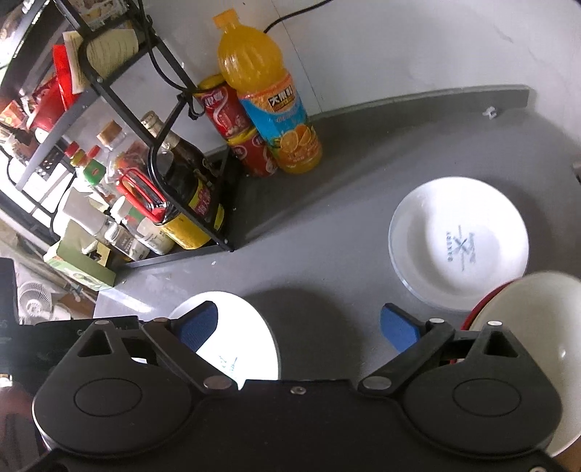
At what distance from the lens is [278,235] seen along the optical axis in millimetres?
408

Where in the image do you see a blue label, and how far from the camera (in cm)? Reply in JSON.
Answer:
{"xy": [272, 105], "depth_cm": 33.5}

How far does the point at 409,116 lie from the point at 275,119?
9.46 inches

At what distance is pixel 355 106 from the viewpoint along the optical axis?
422mm

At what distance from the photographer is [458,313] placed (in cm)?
25.6

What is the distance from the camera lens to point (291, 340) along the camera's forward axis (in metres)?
0.32

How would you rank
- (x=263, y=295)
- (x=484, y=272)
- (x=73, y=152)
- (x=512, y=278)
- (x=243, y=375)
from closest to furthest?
(x=512, y=278), (x=484, y=272), (x=243, y=375), (x=263, y=295), (x=73, y=152)

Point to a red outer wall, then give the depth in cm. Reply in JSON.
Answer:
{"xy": [482, 306], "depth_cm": 18.0}

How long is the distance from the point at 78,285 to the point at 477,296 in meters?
1.66

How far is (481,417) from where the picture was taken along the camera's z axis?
0.04m

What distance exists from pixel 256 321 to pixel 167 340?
237mm

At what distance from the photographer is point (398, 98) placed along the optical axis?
1.301ft

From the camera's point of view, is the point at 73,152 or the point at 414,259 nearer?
the point at 414,259

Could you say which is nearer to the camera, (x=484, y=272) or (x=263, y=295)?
(x=484, y=272)

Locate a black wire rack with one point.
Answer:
(113, 100)

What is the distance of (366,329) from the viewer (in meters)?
0.29

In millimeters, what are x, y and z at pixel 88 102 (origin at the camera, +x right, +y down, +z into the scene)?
(-241, -157, 212)

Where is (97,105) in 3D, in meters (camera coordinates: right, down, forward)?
(-0.395, -0.265, 0.378)

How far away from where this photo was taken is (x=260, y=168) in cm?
46.4

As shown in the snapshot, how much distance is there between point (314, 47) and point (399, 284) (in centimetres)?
35.7
